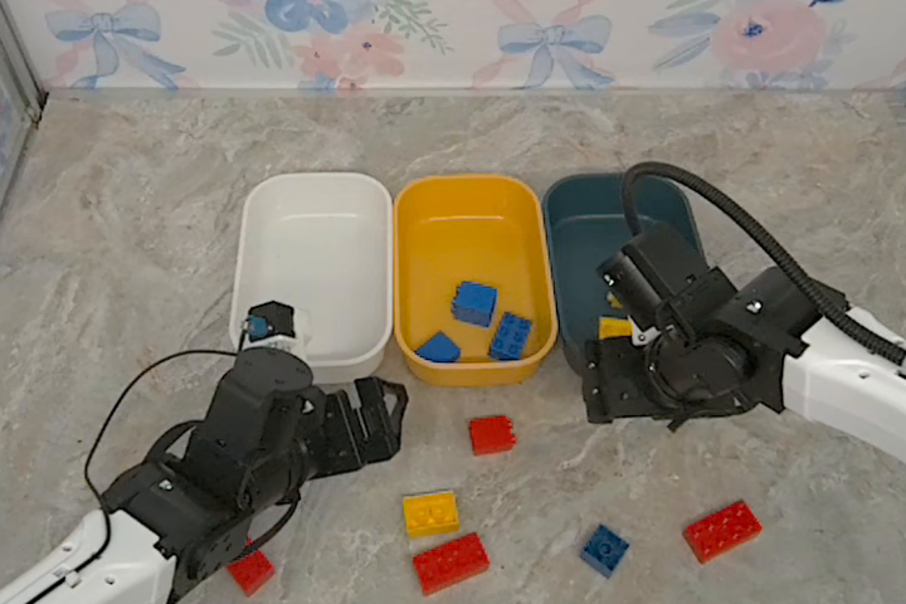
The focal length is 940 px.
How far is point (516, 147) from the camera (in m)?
1.180
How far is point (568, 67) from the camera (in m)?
1.252
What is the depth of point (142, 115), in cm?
121.1
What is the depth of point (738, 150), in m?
1.179
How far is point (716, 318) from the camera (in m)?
0.593
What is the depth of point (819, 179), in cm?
115.4
